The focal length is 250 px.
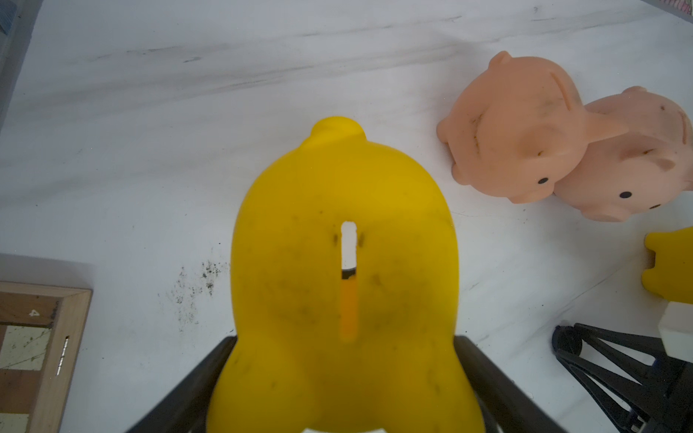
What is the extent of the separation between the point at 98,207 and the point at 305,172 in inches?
9.02

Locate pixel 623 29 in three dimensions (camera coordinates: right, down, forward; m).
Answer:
(0.394, -0.248, 0.347)

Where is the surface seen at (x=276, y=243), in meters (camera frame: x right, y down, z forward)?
(-0.021, 0.008, 0.077)

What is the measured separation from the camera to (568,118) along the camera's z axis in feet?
0.59

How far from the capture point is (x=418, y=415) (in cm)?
6.8

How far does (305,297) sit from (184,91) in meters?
0.24

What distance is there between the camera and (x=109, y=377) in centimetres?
20.0

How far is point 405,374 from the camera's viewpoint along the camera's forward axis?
0.07m

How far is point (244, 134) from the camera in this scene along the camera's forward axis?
233 millimetres

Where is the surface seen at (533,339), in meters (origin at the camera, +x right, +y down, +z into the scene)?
(0.209, 0.128, 0.281)

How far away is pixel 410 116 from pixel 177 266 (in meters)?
0.26

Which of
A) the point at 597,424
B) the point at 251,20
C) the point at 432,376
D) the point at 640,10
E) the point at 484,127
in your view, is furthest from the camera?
the point at 640,10

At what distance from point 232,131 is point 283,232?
0.637ft

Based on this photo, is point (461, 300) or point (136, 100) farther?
point (461, 300)

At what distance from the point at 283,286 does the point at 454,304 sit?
5.6cm

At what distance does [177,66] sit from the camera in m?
0.23

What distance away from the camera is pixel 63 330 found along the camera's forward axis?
0.18m

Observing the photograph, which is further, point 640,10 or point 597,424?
point 640,10

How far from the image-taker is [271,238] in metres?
0.08

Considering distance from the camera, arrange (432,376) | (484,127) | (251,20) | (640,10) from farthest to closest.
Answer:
(640,10)
(251,20)
(484,127)
(432,376)

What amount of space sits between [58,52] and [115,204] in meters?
0.13

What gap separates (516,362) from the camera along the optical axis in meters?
0.27

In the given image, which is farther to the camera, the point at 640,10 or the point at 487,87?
the point at 640,10
